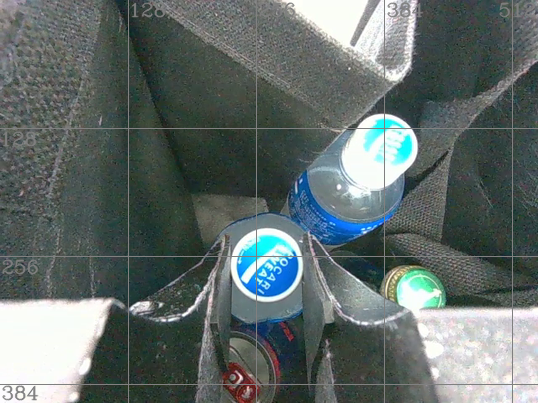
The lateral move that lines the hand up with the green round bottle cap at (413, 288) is 0.07 meters right.
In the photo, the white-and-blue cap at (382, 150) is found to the right of the gripper.
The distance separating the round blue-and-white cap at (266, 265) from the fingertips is 0.02 meters.
